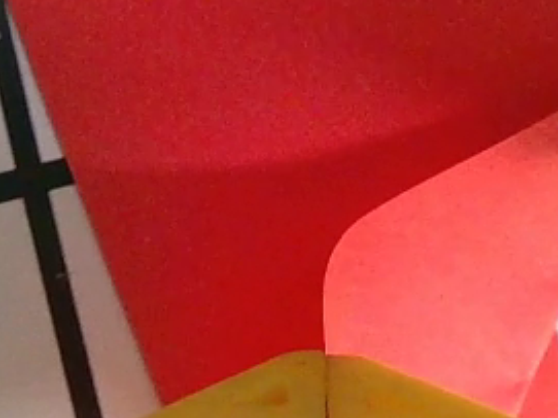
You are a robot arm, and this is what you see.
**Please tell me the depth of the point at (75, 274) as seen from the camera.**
~116 mm

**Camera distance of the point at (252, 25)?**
~125 mm

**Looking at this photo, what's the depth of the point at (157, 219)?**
~122 mm

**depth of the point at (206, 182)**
~124 mm

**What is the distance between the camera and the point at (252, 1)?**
~125 mm

